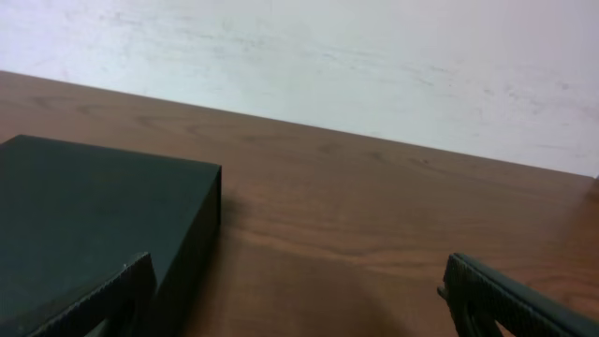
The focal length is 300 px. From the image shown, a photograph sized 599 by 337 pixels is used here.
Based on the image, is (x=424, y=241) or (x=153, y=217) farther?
(x=424, y=241)

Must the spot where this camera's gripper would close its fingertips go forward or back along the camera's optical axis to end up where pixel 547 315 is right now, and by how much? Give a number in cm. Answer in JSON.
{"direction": "back", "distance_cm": 3.6}

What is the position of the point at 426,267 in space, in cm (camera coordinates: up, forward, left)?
(-11.1, 33.6, -14.4)

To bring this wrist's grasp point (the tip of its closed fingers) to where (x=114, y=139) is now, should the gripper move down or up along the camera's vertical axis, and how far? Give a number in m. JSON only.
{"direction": "up", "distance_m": 0.077}

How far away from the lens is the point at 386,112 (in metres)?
0.582

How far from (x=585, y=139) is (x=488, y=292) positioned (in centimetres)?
70.2

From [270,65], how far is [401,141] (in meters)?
0.297

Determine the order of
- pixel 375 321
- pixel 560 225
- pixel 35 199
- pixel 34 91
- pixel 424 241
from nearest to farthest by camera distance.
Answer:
pixel 35 199, pixel 375 321, pixel 424 241, pixel 560 225, pixel 34 91

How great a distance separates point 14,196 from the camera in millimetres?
226

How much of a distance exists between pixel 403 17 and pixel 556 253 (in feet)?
1.339

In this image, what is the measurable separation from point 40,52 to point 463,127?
2.777 feet

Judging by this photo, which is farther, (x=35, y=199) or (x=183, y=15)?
(x=183, y=15)

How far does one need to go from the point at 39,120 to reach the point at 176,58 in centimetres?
24.4

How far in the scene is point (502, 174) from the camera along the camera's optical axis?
558mm

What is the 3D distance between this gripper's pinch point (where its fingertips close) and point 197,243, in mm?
185

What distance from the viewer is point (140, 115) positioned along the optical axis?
1.795 feet

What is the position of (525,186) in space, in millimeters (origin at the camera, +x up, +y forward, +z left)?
(-34, 529, -402)

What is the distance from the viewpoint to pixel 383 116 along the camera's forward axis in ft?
1.927

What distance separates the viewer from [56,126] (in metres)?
0.473

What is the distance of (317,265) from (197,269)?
0.121m

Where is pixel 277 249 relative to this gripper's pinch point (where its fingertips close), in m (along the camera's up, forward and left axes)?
(-0.054, 0.233, 0.021)

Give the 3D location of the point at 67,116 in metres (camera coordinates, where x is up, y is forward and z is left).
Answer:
(0.086, 0.508, 0.386)

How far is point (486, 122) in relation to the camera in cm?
57.1

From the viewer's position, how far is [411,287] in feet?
1.014

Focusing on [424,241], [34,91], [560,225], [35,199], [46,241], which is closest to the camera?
[46,241]

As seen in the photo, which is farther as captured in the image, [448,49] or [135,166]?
[448,49]

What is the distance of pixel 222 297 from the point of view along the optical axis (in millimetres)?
270
